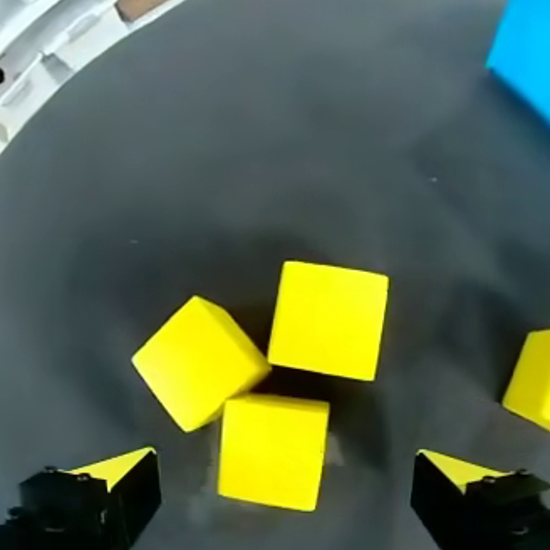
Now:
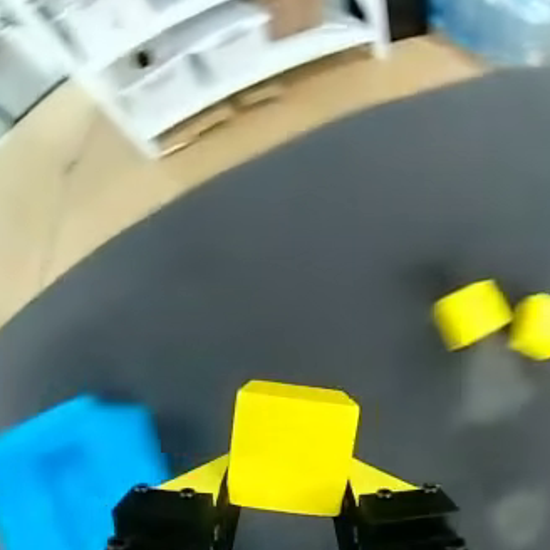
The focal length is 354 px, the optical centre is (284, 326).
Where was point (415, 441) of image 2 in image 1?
[156, 529]
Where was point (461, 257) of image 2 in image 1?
[179, 222]
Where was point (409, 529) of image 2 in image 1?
on the gripper
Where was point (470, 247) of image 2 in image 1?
[194, 199]
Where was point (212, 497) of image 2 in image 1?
on the gripper
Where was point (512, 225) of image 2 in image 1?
[277, 137]
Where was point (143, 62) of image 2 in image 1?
out of view
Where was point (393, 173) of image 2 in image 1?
[97, 131]
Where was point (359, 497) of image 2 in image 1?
on the gripper
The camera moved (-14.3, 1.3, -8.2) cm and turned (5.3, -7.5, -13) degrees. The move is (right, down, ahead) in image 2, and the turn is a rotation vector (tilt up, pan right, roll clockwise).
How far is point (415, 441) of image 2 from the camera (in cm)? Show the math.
Same point in image 1: (156, 529)
Lens distortion: too large to triangulate
Estimated depth ≈ 20.9 cm
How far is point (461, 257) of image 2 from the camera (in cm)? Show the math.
Same point in image 1: (179, 222)
Lens distortion: too large to triangulate
Estimated depth ≈ 22.8 cm
